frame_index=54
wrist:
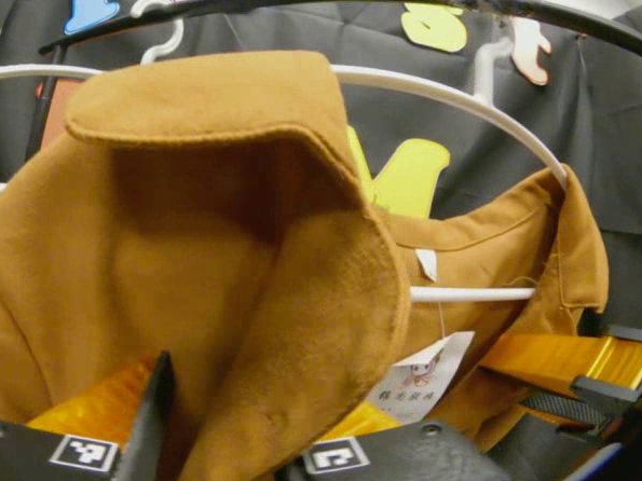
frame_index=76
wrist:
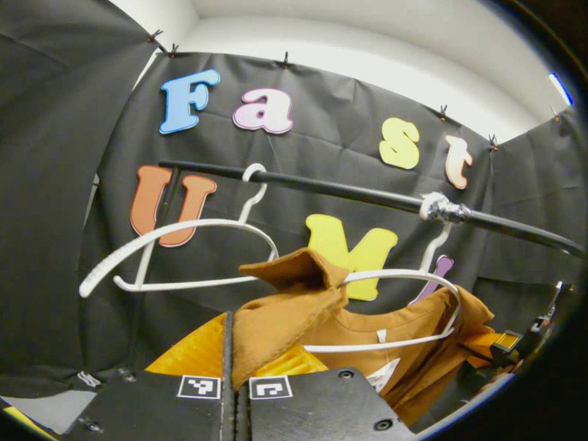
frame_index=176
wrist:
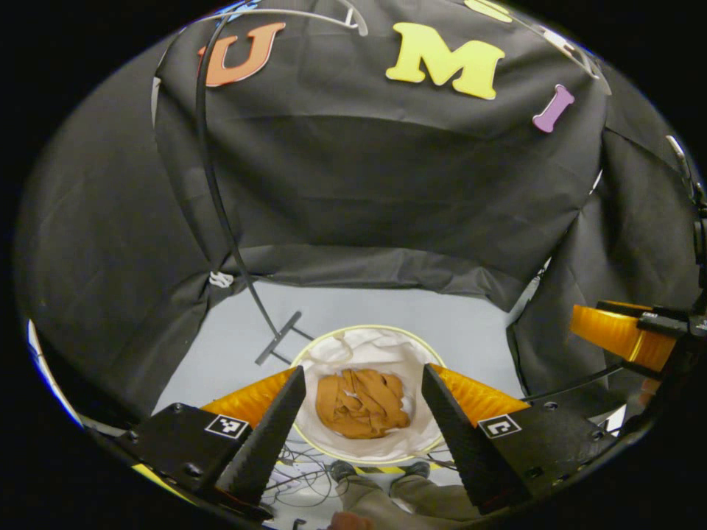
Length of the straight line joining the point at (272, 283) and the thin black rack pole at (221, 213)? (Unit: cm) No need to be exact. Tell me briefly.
Roughly 81 cm.
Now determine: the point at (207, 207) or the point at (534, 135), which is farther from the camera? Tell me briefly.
My answer is the point at (207, 207).
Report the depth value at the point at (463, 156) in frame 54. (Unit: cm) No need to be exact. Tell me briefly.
It's roughly 73 cm from the lens.
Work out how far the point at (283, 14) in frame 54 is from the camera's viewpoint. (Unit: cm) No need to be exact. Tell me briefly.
It's 62 cm away.
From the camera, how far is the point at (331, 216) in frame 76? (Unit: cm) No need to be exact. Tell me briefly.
About 78 cm.
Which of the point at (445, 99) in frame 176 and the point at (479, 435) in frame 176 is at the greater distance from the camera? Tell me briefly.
That would be the point at (445, 99) in frame 176.
